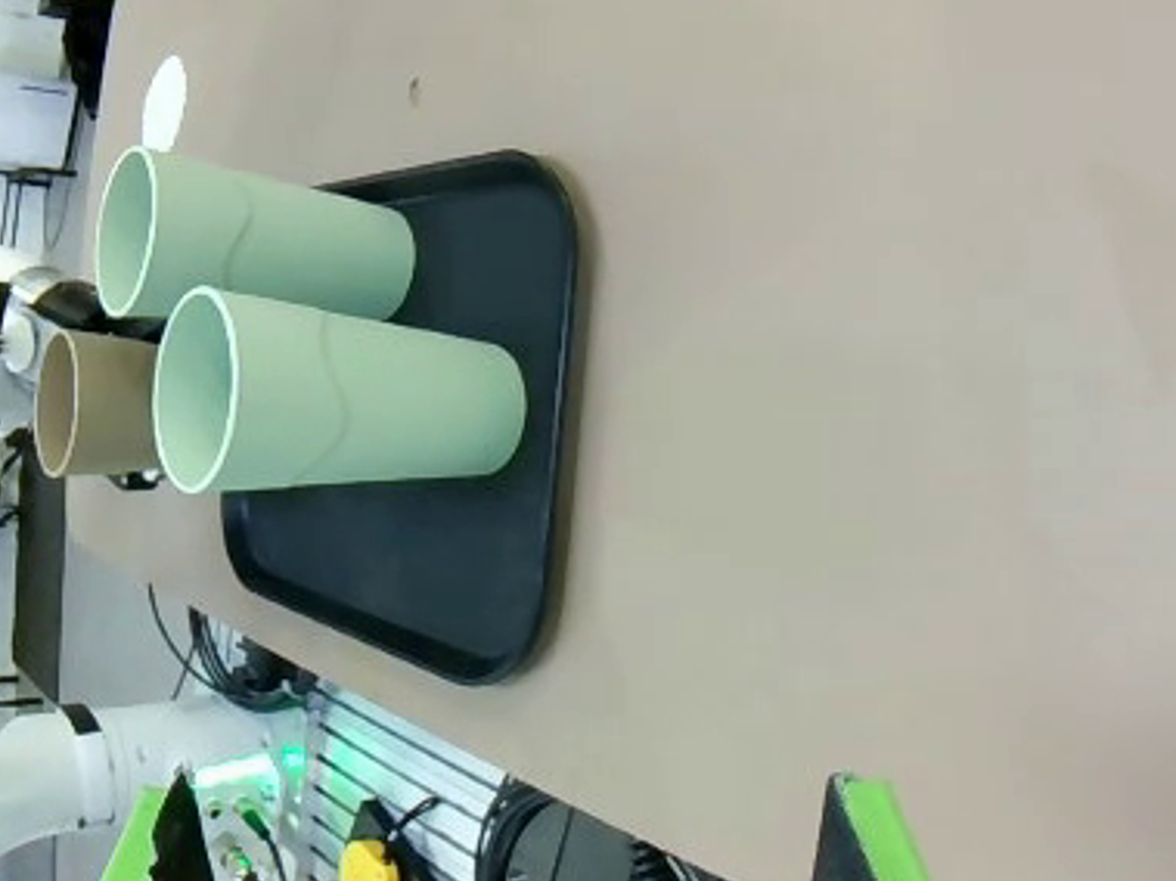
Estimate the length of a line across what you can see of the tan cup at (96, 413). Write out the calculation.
Actual span ≈ 7.9 cm
Edge pixels: (96, 336), (96, 473)
Apparent span = 473 - 336 = 137 px
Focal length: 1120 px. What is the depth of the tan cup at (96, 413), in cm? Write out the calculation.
Depth = focal length · actual span / apparent span = 1120 · 7.9 / 137 = 64.6 cm
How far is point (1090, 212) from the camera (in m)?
0.319
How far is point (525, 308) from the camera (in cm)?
53.9
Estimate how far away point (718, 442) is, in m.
0.446
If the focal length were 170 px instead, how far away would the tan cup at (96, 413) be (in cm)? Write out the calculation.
Depth = focal length · actual span / apparent span = 170 · 7.9 / 137 = 9.8 cm
